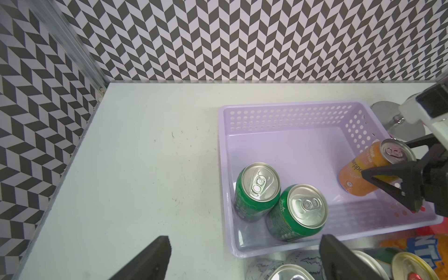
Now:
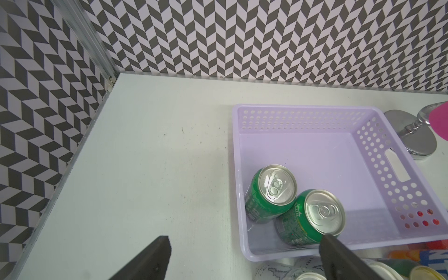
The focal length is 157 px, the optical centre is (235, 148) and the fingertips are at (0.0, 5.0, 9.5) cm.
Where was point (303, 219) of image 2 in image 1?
[286, 214]
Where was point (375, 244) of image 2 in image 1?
[362, 234]
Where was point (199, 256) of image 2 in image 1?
[191, 257]
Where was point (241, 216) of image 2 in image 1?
[229, 216]
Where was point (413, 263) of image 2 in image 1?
[397, 250]
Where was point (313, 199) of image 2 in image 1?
[296, 194]
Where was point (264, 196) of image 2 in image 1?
[248, 194]
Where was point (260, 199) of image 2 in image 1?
[244, 197]
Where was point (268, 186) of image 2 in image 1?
[252, 184]
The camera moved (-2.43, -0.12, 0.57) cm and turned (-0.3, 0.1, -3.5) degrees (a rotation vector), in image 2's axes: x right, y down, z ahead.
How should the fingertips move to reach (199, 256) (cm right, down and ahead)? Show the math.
Match in image 1: (191, 257)
Lens distortion: small, but non-square pixels can throw off triangulation
Depth by eye ~ 25.8 cm
Right of the camera ~ -6.1 cm
Down from the camera ~ 16.6 cm
From the fingertips = (right, down, depth) - fingertips = (-6.1, 16.6, 25.8) - (0.0, 5.0, 9.5) = (-6.1, 11.6, 16.3) cm
Between the fingers? no
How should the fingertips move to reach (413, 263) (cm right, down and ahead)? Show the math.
Match in image 1: (397, 250)
Lens distortion: small
Without the rotation = (397, 250) rotated by (0.3, -0.1, 3.5) degrees = (389, 258)
Disparity in x = 389 - 413 = -24 px
Pixels from centre = 389 - 235 = 154 px
Depth = (focal length * move right - pixels from centre * move ahead) / disparity = (157 * (-2.43) - 154 * 0.57) / (-24) = (-381.51 - 87.78) / (-24) = -469.29 / (-24) = 19.6 cm
Right of the camera ~ 22.4 cm
Down from the camera ~ 13.5 cm
From the fingertips = (right, down, depth) - fingertips = (22.4, 13.5, 19.6) - (0.0, 5.0, 9.5) = (22.4, 8.5, 10.1) cm
Between the fingers? no
